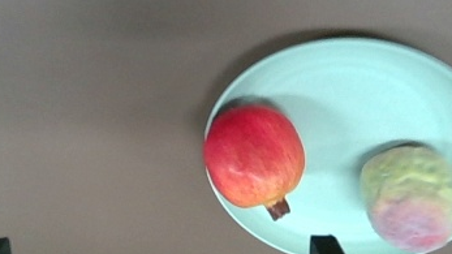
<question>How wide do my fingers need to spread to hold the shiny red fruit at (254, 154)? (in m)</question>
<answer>About 0.077 m across.</answer>
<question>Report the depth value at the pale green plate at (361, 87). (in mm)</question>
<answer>That's 378 mm.</answer>
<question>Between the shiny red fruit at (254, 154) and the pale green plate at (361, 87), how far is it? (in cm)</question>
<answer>Around 9.5 cm, point to point.</answer>
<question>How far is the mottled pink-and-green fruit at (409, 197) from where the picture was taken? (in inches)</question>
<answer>Approximately 13.9 in.</answer>
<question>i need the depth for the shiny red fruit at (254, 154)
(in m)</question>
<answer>That's 0.366 m.</answer>
